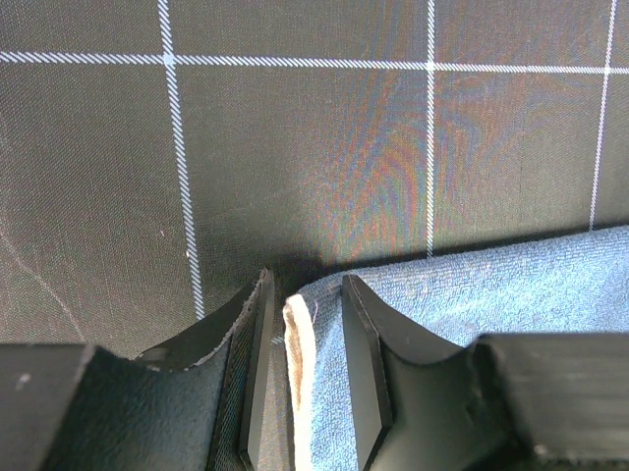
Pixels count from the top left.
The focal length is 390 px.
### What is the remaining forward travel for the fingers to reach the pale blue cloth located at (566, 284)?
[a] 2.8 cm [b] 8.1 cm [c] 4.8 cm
[a]

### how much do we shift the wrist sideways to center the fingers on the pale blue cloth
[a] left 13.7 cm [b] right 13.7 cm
[b]

